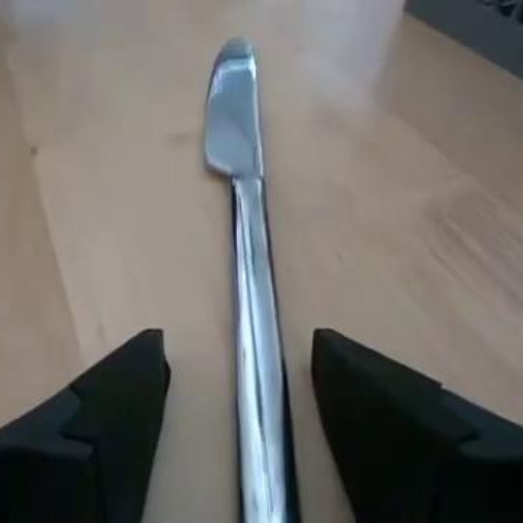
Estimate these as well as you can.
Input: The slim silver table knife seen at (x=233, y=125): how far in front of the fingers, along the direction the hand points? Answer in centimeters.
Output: 6.7 centimeters
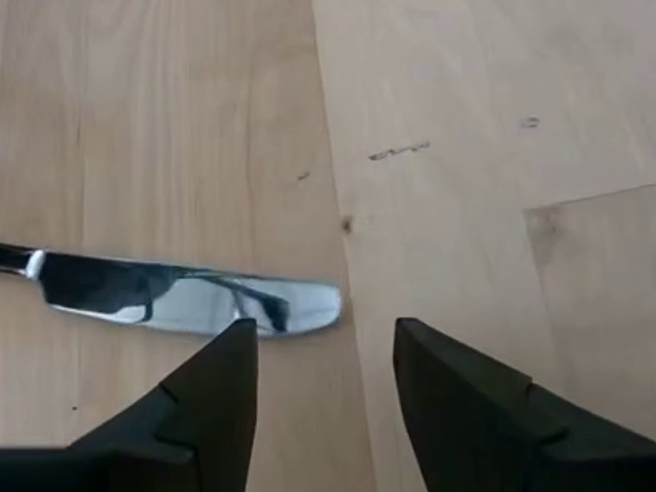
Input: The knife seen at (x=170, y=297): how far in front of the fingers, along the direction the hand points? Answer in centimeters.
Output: 5.5 centimeters
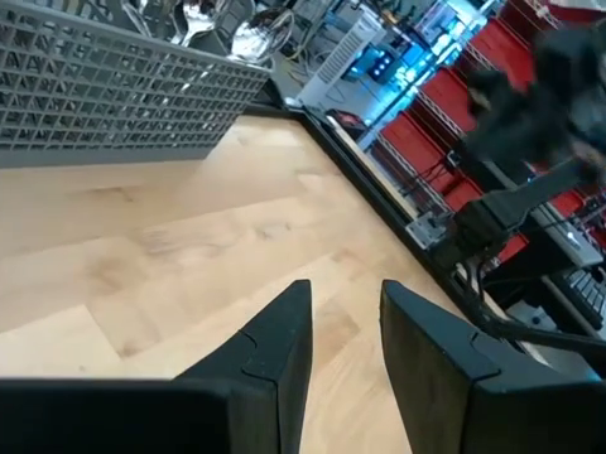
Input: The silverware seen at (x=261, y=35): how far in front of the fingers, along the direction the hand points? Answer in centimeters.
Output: 29.6 centimeters
